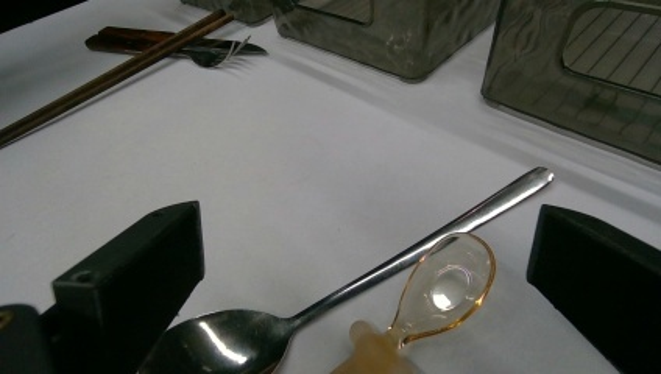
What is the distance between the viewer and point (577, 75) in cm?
15.3

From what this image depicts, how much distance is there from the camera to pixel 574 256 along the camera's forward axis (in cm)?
7.1

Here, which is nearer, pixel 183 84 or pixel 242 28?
pixel 183 84

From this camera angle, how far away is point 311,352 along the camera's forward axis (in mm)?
125

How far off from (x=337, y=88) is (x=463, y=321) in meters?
0.16

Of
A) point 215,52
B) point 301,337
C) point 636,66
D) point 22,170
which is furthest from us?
point 215,52

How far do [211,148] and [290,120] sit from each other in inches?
2.07

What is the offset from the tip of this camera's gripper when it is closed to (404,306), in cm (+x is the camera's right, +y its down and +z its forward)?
(1.9, 3.9, 1.7)

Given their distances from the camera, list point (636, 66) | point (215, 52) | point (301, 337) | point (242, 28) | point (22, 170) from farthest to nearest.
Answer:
point (242, 28)
point (215, 52)
point (22, 170)
point (636, 66)
point (301, 337)

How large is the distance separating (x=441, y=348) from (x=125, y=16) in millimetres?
470

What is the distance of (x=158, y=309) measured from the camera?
0.239ft

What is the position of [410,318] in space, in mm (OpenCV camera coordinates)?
(30, 49, 125)

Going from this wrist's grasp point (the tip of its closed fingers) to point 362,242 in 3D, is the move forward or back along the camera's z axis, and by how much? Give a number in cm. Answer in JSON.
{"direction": "forward", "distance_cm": 3.9}

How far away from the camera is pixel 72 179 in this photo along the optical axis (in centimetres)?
21.5

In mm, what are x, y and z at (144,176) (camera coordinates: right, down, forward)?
(-113, -6, 205)

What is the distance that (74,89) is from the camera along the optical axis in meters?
0.28

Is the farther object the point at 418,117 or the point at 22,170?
the point at 22,170

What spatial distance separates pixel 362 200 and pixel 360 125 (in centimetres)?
5.6

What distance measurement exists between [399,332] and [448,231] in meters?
0.05

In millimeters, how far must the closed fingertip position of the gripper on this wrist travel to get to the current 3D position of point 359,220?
48

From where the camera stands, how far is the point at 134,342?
0.07 m

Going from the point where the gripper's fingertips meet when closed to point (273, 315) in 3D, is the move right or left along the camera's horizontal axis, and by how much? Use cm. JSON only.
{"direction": "left", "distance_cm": 3.1}

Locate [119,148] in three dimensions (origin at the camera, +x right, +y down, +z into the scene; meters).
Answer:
(-0.143, -0.026, 0.228)

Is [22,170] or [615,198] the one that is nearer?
[615,198]

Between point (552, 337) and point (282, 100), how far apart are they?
7.63 inches

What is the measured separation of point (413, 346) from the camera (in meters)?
0.12

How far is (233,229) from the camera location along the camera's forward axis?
168 millimetres
